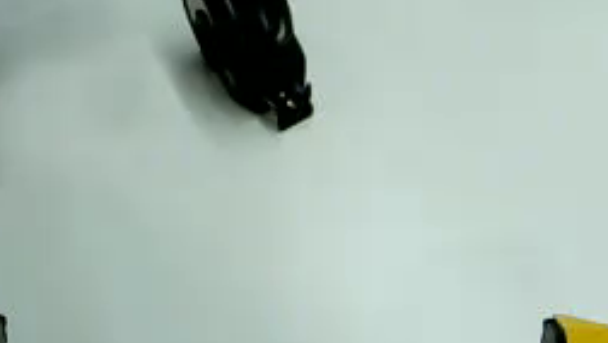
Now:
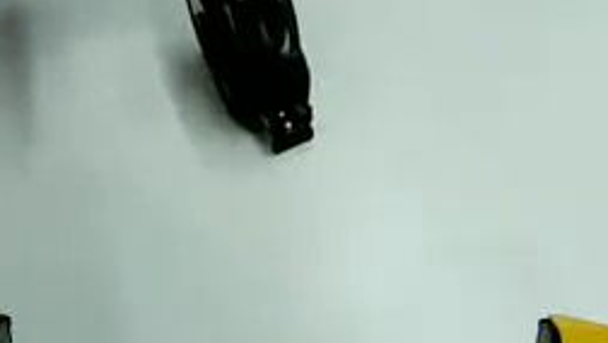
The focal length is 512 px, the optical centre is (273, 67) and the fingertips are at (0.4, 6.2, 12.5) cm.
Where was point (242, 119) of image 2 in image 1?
[246, 102]
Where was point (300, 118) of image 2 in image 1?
[300, 96]
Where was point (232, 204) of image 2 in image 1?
[235, 190]
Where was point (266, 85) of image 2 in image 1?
[265, 71]
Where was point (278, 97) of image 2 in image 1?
[278, 80]
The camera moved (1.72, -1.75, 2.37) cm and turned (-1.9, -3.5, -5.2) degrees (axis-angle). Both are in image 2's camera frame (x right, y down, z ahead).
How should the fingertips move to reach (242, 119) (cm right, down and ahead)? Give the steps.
Match in image 1: (246, 102)
Lens distortion: small
Corrected for the turn = (246, 102) rotated by (1.9, 3.5, 5.2) degrees = (275, 84)
Disparity in y = 84 - 119 = -35 px
Pixels from centre = 84 - 67 = 17 px
Depth = (focal length · move down - pixels from centre · move ahead) / disparity = (512 · (-1.75) - 17 · 2.37) / (-35) = (-896 - 40.29) / (-35) = -936.29 / (-35) = 26.8 cm
Right of the camera = (x - centre x) · depth / focal length = (242 - 273) · 26.8 / 512 = -1.6 cm
Down from the camera = (y - centre y) · depth / focal length = (119 - 67) · 26.8 / 512 = 2.7 cm
Offset = (right, down, depth) - fingertips = (-1.6, 2.7, 26.8) - (0.4, 6.2, 12.5) = (-2.0, -3.5, 14.3) cm
Between the fingers? no
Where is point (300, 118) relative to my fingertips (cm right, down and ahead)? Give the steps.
Match in image 1: (300, 96)
Lens distortion: small
Corrected for the turn = (300, 96) rotated by (1.9, 3.5, 5.2) degrees = (329, 83)
Disparity in y = 83 - 118 = -35 px
Pixels from centre = 83 - 67 = 16 px
Depth = (focal length · move down - pixels from centre · move ahead) / disparity = (512 · (-1.75) - 16 · 2.37) / (-35) = (-896 - 37.92) / (-35) = -933.92 / (-35) = 26.7 cm
Right of the camera = (x - centre x) · depth / focal length = (300 - 273) · 26.7 / 512 = 1.4 cm
Down from the camera = (y - centre y) · depth / focal length = (118 - 67) · 26.7 / 512 = 2.7 cm
Offset = (right, down, depth) - fingertips = (1.4, 2.7, 26.7) - (0.4, 6.2, 12.5) = (1.0, -3.5, 14.2) cm
Between the fingers? no
